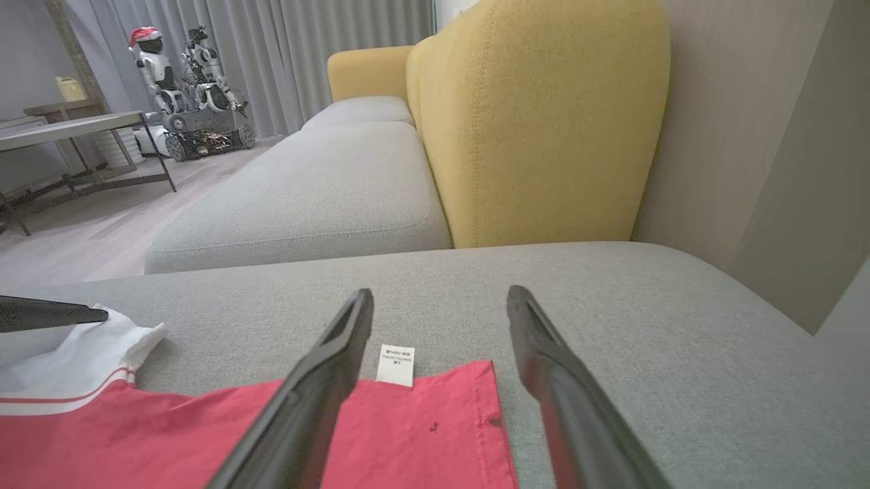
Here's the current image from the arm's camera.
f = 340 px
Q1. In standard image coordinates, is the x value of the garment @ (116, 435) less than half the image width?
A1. Yes

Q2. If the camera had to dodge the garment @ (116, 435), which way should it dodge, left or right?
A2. Right

